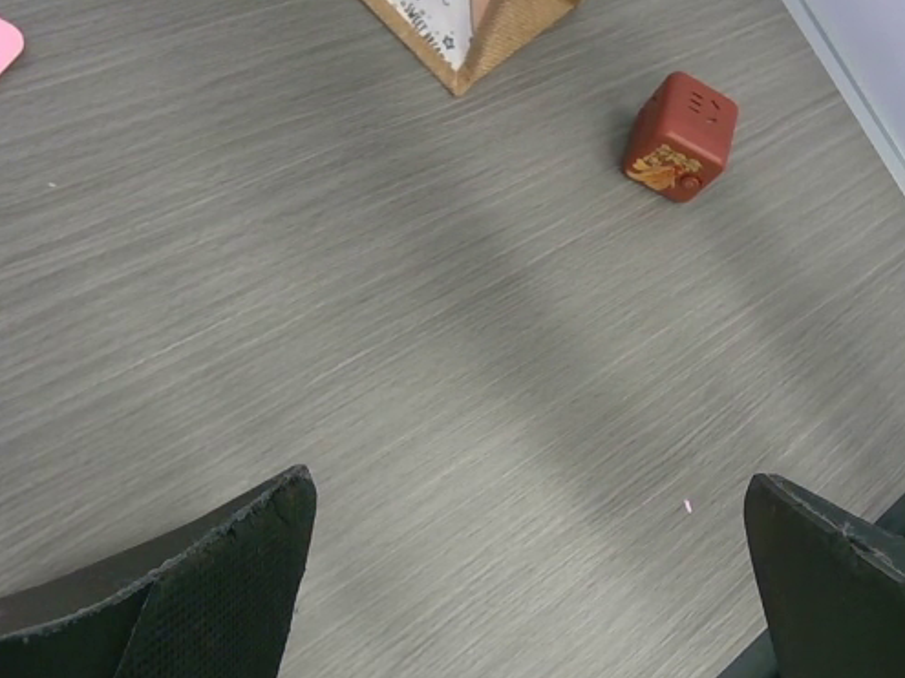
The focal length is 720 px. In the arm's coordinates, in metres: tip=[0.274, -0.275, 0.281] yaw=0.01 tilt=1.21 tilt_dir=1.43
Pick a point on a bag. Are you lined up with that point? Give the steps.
Bag: at (463, 10)
Spot straight below the gripper: (364, 567)
Gap right in the picture ≈ 0.030 m
Gap up in the picture ≈ 0.343 m
Picture right, in the arm's axes = (cos(yaw), sin(yaw)) = (cos(0.01), sin(0.01)) = (1.000, 0.010)
Picture up, in the arm's axes = (-sin(yaw), cos(yaw)) = (-0.010, 1.000)
Move = gap right × picture right + gap up × picture up = 0.030 × (1.000, 0.010) + 0.343 × (-0.010, 1.000) = (0.027, 0.343) m
New position = tip + move = (0.274, -0.275) + (0.027, 0.343) = (0.301, 0.068) m
Distance to move = √(0.027² + 0.343²) = 0.344 m
Lined up (within 0.02 m)? 0.344 ≥ 0.02, so no
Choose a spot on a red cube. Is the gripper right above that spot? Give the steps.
Red cube: at (682, 132)
Spot straight below the gripper: (364, 567)
Gap right in the picture ≈ 0.174 m
Gap up in the picture ≈ 0.274 m
Picture right, in the arm's axes = (cos(yaw), sin(yaw)) = (cos(0.01), sin(0.01)) = (1.000, 0.010)
Picture up, in the arm's axes = (-sin(yaw), cos(yaw)) = (-0.010, 1.000)
Move = gap right × picture right + gap up × picture up = 0.174 × (1.000, 0.010) + 0.274 × (-0.010, 1.000) = (0.171, 0.276) m
New position = tip + move = (0.274, -0.275) + (0.171, 0.276) = (0.445, 0.001) m
Distance to move = √(0.171² + 0.276²) = 0.325 m
Lined up (within 0.02 m)? 0.325 ≥ 0.02, so no
